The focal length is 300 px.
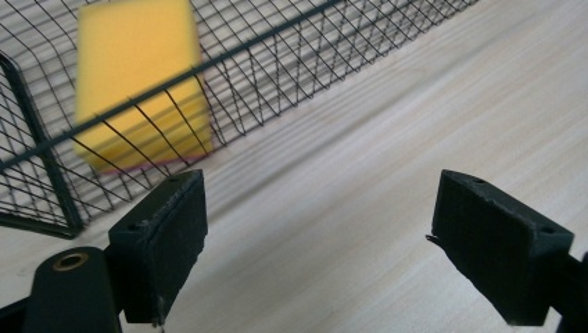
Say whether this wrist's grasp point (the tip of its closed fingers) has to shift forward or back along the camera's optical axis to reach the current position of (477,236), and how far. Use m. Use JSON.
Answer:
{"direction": "back", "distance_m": 0.035}

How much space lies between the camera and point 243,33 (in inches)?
8.92

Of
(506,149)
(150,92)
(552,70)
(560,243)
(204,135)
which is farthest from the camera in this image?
(552,70)

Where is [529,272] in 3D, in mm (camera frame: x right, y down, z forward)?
(50, 23, 64)

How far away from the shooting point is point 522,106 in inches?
8.12

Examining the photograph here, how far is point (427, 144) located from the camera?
0.641ft

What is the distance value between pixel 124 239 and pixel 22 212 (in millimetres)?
151

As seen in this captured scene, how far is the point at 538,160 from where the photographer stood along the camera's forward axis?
192mm

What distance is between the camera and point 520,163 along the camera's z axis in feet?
0.63

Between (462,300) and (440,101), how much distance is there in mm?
126

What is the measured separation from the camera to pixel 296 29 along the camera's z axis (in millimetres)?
226

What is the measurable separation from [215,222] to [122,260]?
116 mm

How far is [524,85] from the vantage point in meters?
0.21

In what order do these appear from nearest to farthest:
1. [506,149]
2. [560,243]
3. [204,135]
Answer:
1. [560,243]
2. [204,135]
3. [506,149]

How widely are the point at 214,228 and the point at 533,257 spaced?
150mm

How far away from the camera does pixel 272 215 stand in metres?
0.18

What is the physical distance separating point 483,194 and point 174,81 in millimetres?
114

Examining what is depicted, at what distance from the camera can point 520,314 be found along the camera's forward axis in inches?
2.61

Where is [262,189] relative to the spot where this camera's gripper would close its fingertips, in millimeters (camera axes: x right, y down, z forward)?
(-29, 6, 71)

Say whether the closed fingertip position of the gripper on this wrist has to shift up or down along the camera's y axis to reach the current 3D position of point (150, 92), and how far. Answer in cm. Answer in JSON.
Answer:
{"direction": "up", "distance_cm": 3.7}

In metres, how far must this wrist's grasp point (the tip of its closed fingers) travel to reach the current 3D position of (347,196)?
0.07

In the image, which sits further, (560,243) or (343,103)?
(343,103)

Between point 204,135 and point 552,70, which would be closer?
point 204,135

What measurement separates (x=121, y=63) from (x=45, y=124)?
75mm

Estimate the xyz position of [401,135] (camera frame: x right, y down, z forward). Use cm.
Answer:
(7.1, -2.1, 19.8)

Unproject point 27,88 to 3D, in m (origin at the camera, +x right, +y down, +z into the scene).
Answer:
(-0.186, -0.055, 0.208)

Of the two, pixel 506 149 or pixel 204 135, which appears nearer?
pixel 204 135
